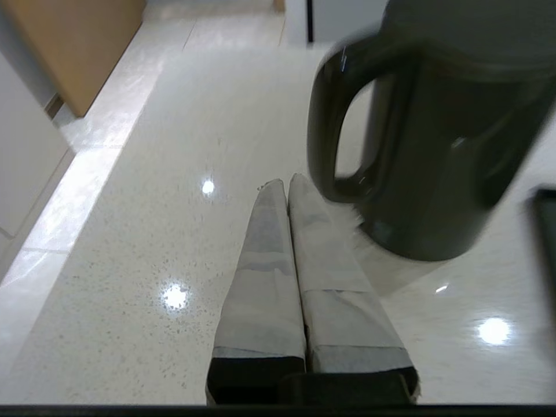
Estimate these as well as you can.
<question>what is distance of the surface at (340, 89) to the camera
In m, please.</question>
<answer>0.237 m</answer>
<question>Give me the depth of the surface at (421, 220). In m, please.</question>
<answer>0.340 m</answer>
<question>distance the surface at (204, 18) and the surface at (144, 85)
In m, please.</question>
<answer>0.588 m</answer>
